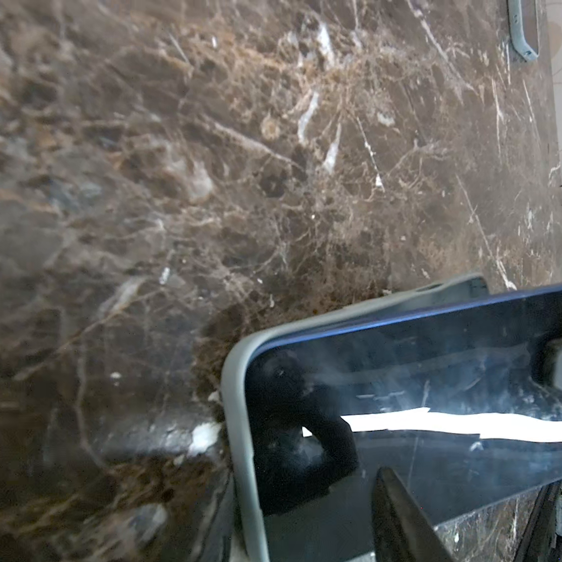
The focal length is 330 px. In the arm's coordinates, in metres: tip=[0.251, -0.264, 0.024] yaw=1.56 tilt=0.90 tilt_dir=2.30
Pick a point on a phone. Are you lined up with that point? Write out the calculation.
Phone: pixel (412, 392)
Where the gripper would land if lowered vertically: (288, 486)
Offset right in the image ≈ 0.038 m
Offset up in the image ≈ 0.022 m
Image right, in the arm's axes = (cos(yaw), sin(yaw)) = (cos(1.56), sin(1.56)) = (0.011, 1.000)
Image up, in the arm's axes = (-sin(yaw), cos(yaw)) = (-1.000, 0.011)
Move = offset right × image right + offset up × image up = 0.038 × (0.011, 1.000) + 0.022 × (-1.000, 0.011) = (-0.022, 0.038) m
Target = tip + move = (0.251, -0.264) + (-0.022, 0.038) = (0.229, -0.226) m
Distance to move = √((-0.022)² + 0.038²) = 0.044 m
Lined up (within 0.02 m)? 0.044 ≥ 0.02, so no
